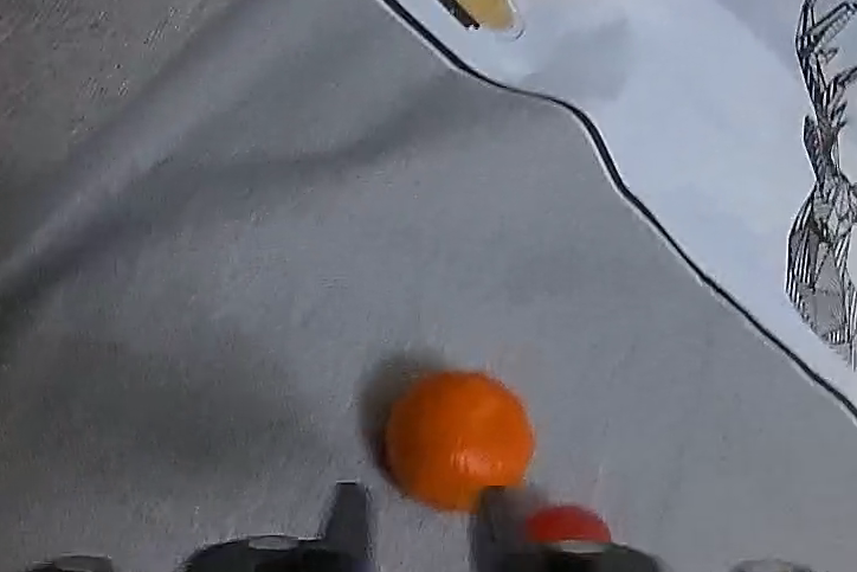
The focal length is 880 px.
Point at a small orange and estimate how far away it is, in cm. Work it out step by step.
Position in the image: (459, 438)
Edge pixels: (390, 473), (521, 403)
Apparent size = √((521 - 390)² + (473 - 403)²) = 149 px
Real size ≈ 3.9 cm
Depth = focal length × real size / apparent size = 880 × 3.9 / 149 = 23.0 cm
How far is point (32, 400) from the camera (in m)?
0.19
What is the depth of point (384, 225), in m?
0.26
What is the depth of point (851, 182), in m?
0.44
